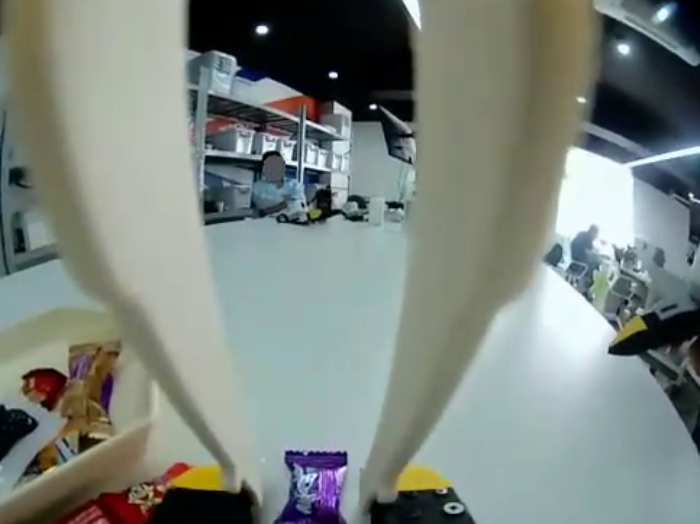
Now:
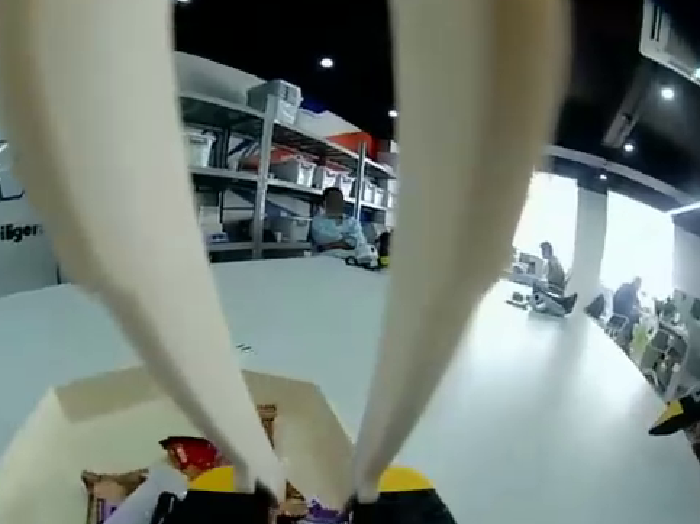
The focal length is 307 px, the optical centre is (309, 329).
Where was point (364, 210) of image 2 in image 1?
[308, 173]
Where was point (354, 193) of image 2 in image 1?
[296, 156]
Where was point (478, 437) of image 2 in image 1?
[358, 364]
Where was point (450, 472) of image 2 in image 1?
[306, 401]
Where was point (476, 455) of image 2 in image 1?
[348, 382]
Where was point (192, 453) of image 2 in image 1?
[39, 383]
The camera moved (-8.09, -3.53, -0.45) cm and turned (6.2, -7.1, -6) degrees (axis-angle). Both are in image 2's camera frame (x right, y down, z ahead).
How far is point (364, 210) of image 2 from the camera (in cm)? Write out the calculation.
Same point in image 1: (308, 173)
Lens distortion: too large to triangulate
Estimated depth ≈ 362.2 cm
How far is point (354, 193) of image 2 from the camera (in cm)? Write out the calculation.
Same point in image 1: (296, 156)
Lens distortion: too large to triangulate
Estimated depth ≈ 318.2 cm
